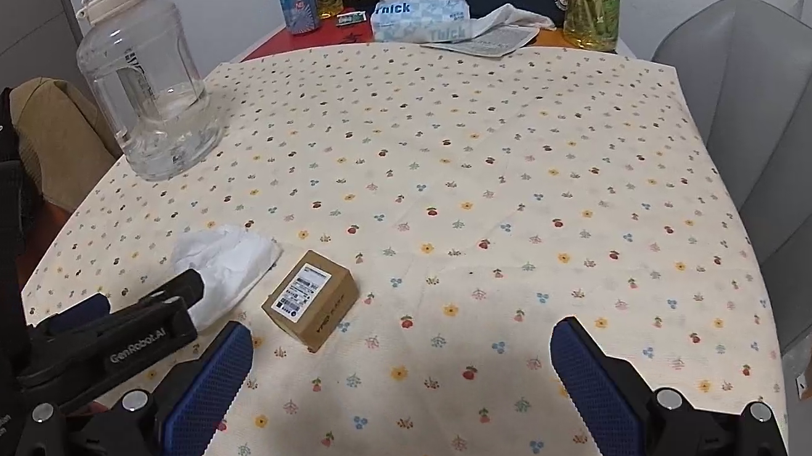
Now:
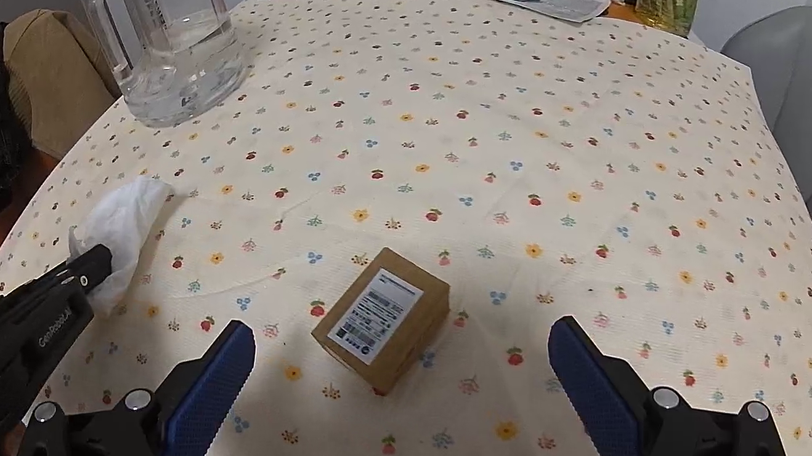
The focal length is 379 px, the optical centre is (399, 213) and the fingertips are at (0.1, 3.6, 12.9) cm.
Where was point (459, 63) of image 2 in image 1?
[388, 110]
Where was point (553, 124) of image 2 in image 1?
[458, 150]
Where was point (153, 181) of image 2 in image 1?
[155, 221]
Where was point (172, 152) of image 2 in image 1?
[169, 199]
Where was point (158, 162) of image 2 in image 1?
[158, 207]
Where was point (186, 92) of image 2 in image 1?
[176, 152]
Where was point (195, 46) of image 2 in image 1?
[180, 114]
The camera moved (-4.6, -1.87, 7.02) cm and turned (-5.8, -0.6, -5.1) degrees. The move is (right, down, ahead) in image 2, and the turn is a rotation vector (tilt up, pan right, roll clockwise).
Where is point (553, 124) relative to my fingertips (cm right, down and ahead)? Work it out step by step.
Match in image 1: (458, 150)
Lens distortion: too large to triangulate
Estimated depth ~ 23.8 cm
Right of the camera ~ 10.5 cm
Down from the camera ~ -6.1 cm
From the fingertips = (right, down, depth) - fingertips = (10.5, -6.1, 23.8) - (0.1, 3.6, 12.9) = (10.4, -9.7, 10.9) cm
Is that point where the fingertips would close? no
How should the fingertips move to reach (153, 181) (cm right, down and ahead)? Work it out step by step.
Match in image 1: (155, 221)
Lens distortion: too large to triangulate
Estimated depth ~ 19.8 cm
Right of the camera ~ -15.3 cm
Down from the camera ~ -2.0 cm
From the fingertips = (right, down, depth) - fingertips = (-15.3, -2.0, 19.8) - (0.1, 3.6, 12.9) = (-15.4, -5.6, 6.9) cm
Is that point where the fingertips would close? no
